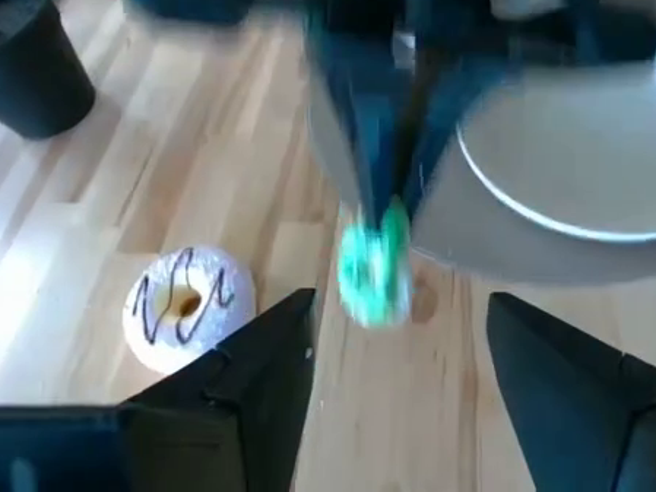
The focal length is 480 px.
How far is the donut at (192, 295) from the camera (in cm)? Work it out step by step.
Real span: about 8.4 cm
Edge pixels: (129, 345), (238, 264)
Span in the image = sqrt((238 - 129)^2 + (345 - 264)^2) = 136 px
Distance = focal length * real span / span in the image = 480 * 8.4 / 136 = 29.6 cm
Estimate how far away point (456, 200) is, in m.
0.354
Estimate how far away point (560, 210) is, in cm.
32.3
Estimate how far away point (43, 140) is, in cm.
45.6
